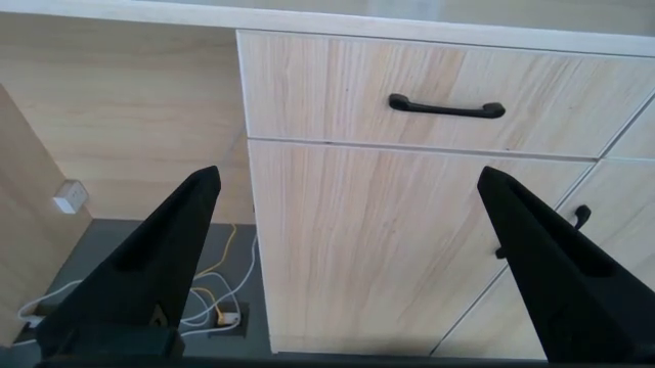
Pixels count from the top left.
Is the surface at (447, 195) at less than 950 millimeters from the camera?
Yep.
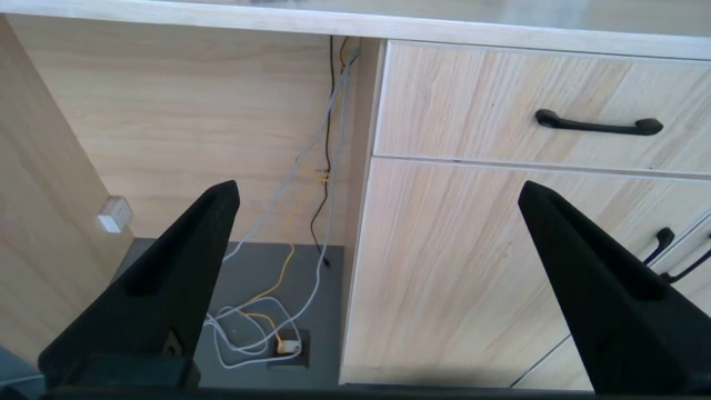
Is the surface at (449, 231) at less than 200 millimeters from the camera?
Nope.
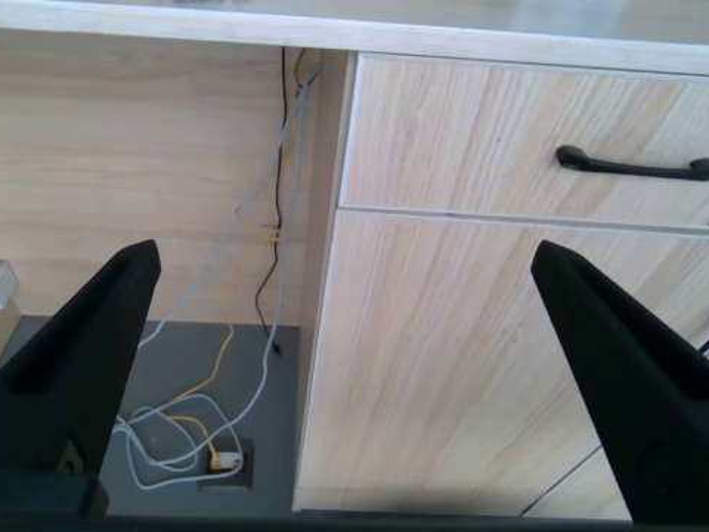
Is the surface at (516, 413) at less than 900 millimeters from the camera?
Yep.
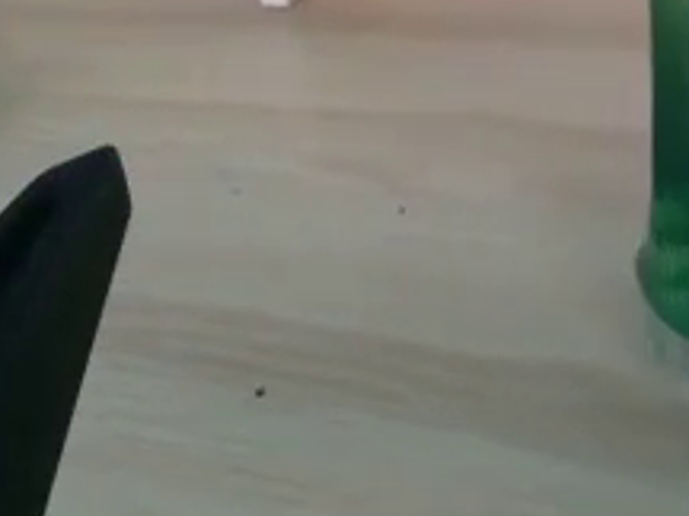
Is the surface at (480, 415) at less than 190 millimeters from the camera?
Nope.
